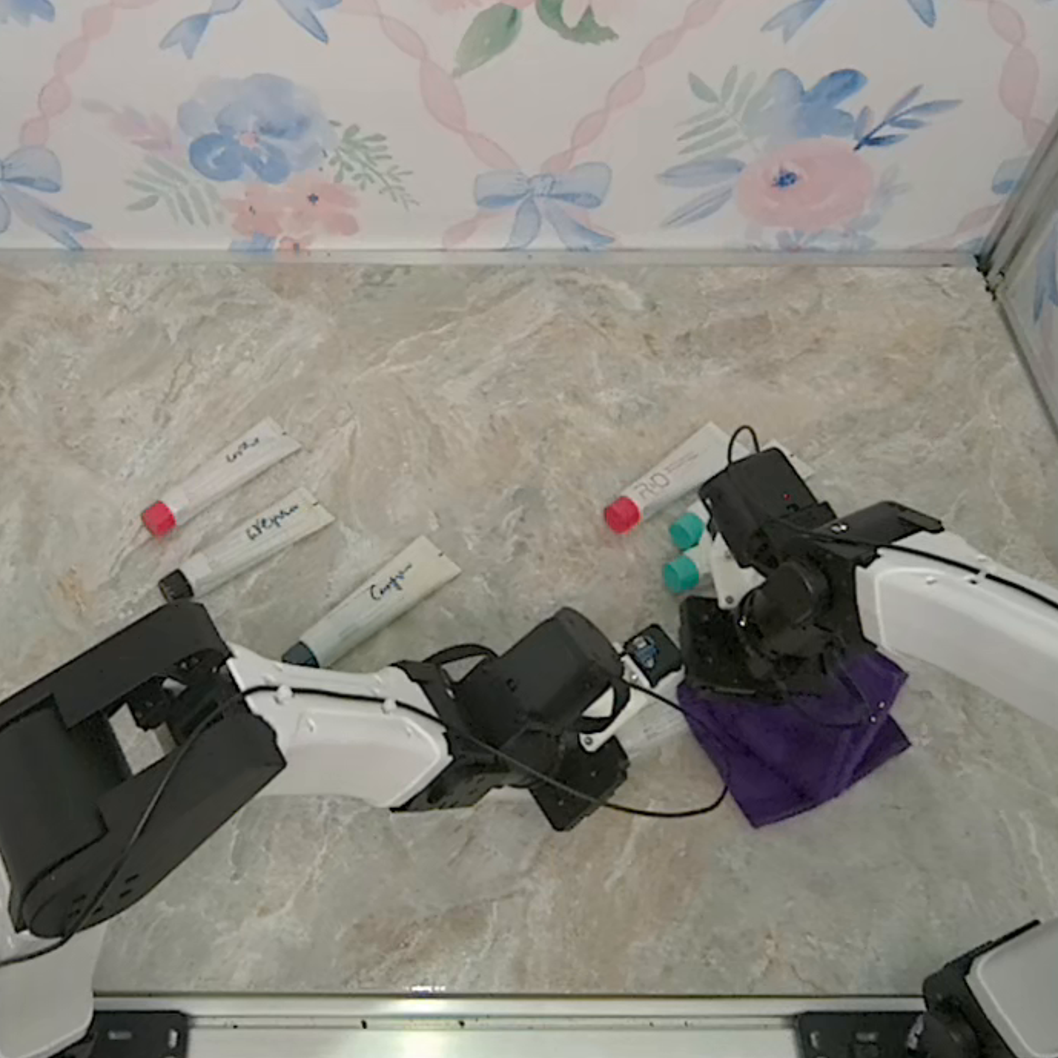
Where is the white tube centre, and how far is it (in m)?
(421, 571), 0.989 m
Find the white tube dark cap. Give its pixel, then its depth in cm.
(281, 525), 101.3 cm
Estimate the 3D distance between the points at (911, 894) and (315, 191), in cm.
81.9
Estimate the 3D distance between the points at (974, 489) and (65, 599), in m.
0.823
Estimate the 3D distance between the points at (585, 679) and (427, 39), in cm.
61.7
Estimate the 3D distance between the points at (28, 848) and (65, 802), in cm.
3.3
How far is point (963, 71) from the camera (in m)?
1.091
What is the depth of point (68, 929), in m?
0.502
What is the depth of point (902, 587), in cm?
61.4
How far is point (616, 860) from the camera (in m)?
0.847
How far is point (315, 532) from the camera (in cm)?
101.7
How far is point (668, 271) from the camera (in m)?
1.230
